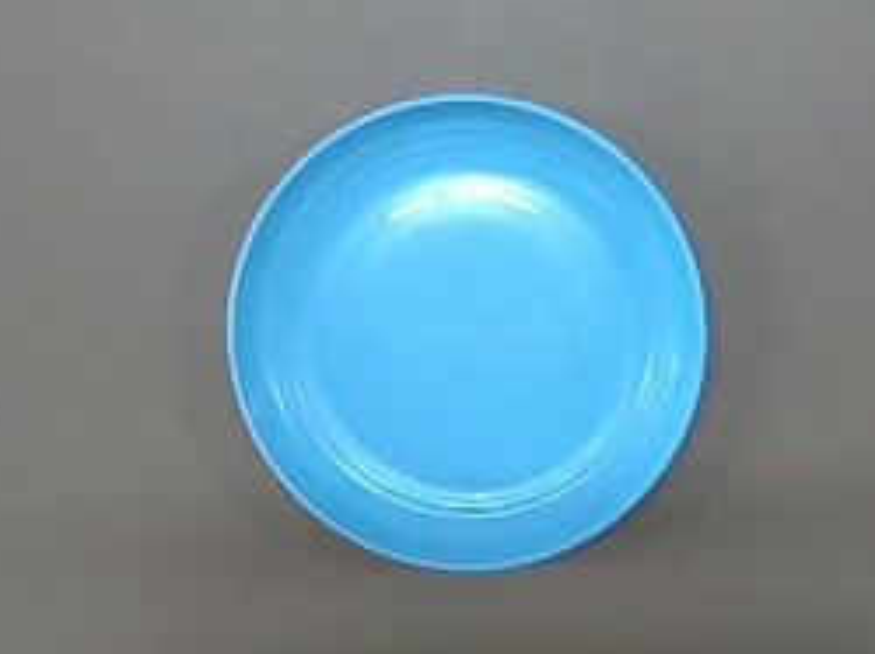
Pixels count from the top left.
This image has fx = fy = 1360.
For a 40cm opening, is the blue plate at (x=463, y=306) narrow enough?
=> yes
